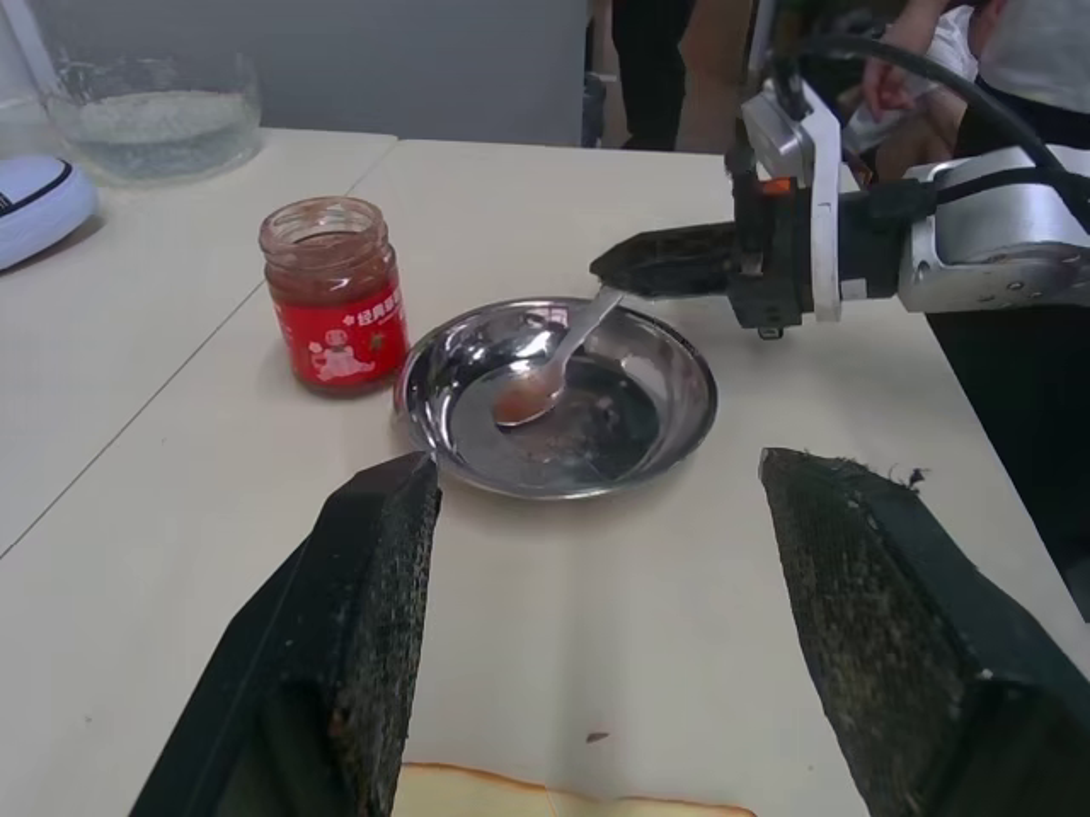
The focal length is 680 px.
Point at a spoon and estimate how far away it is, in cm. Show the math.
Pixel: (532, 395)
Opposite edges: (502, 426), (622, 293)
Span in the image = √((622 - 502)² + (426 - 293)²) = 179 px
Real span ≈ 8.7 cm
Distance from the camera = focal length × real span / span in the image = 680 × 8.7 / 179 = 33.1 cm
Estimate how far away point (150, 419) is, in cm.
31.4
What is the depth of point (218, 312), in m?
0.387
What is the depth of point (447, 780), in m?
0.181
